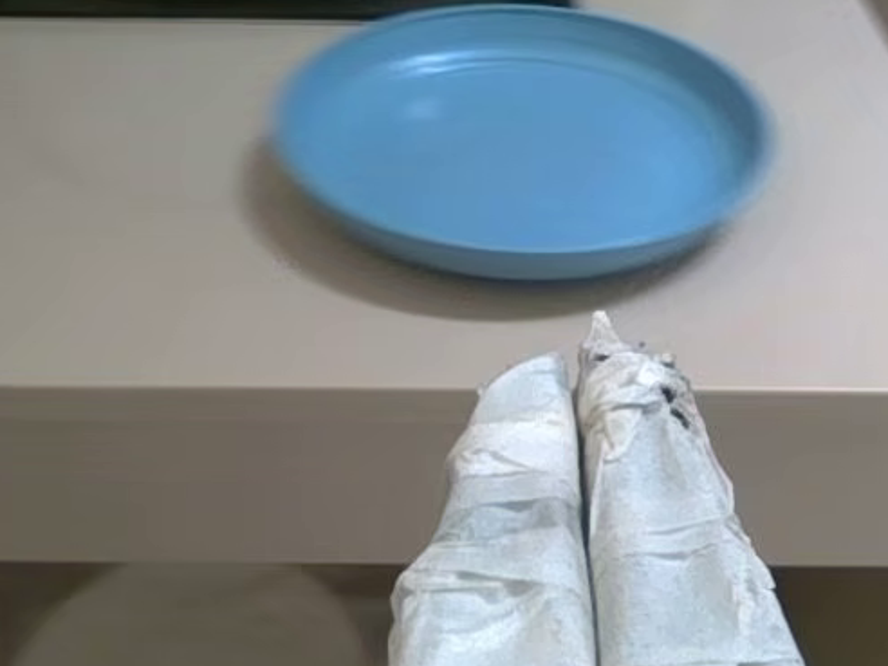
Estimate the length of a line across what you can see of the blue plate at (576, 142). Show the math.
Physical size ≈ 18.9 cm
Opposite edges: (277, 142), (771, 142)
Apparent size = 771 - 277 = 494 px
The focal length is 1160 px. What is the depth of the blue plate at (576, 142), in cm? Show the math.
Depth = focal length * physical size / apparent size = 1160 * 18.9 / 494 = 44.4 cm
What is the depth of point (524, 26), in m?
0.518
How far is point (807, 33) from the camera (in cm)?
55.7
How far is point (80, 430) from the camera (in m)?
0.382
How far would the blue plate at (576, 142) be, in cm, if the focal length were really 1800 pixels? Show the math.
Depth = focal length * physical size / apparent size = 1800 * 18.9 / 494 = 68.9 cm
